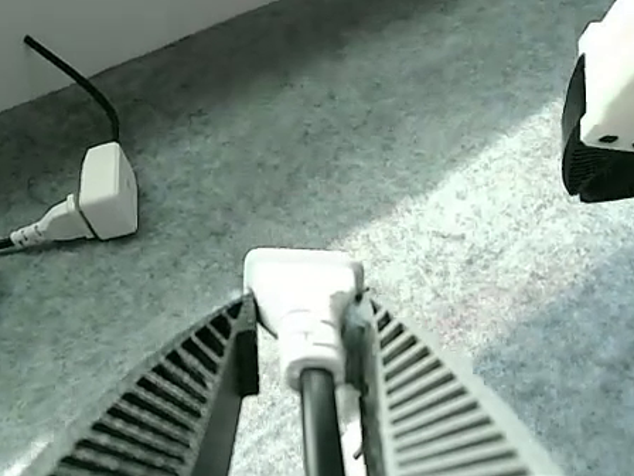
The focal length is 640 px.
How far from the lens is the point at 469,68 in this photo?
0.44 meters

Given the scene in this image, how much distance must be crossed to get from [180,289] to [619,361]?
0.637ft

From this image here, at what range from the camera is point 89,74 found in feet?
1.49

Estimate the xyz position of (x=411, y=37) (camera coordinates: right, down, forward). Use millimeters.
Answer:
(70, -149, 473)

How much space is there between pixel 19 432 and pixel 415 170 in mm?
233

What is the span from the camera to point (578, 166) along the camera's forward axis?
0.724 feet

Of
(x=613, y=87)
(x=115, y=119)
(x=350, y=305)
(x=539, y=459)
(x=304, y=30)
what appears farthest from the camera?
(x=304, y=30)

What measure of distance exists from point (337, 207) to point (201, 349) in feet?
0.77

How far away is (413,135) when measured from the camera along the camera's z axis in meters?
0.38

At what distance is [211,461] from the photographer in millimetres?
97

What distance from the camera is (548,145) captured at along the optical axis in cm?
37.2

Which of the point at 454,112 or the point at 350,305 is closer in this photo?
the point at 350,305

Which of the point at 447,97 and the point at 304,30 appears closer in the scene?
the point at 447,97

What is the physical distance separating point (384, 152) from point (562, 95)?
0.419 ft

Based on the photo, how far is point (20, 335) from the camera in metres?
0.29

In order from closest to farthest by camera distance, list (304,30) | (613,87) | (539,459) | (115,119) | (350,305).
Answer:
(539,459)
(350,305)
(613,87)
(115,119)
(304,30)

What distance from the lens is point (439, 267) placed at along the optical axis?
308 millimetres

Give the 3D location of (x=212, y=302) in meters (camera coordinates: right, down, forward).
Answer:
(-0.048, 0.030, 0.297)

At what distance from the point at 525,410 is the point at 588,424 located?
0.02 metres

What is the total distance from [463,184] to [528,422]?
141mm

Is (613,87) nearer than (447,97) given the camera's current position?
Yes

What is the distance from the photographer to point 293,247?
1.049 ft

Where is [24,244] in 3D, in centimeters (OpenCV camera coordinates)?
(-14.8, 0.3, 32.1)
